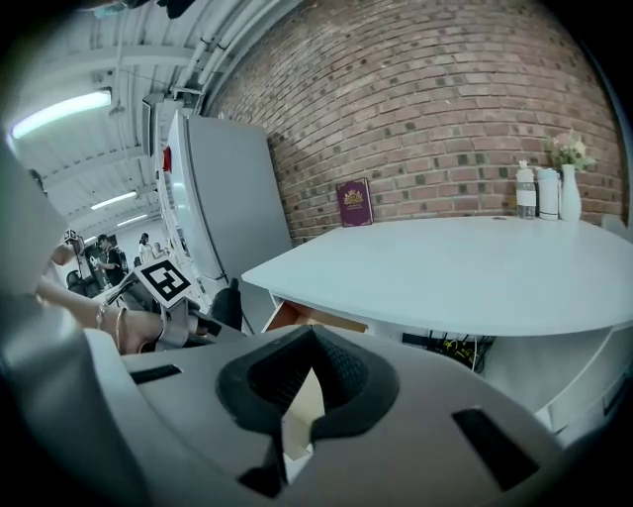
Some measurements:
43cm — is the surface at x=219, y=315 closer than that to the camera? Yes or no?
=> yes
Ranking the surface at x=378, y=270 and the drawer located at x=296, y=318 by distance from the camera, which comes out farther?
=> The drawer located at x=296, y=318 is further away.
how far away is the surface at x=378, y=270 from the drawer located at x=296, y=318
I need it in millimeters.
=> Estimated: 364mm.
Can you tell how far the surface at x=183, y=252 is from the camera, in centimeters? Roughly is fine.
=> It's 93cm away.
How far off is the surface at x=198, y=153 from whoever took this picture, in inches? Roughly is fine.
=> That's 20in.
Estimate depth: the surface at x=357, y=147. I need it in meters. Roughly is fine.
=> That's 0.61m.
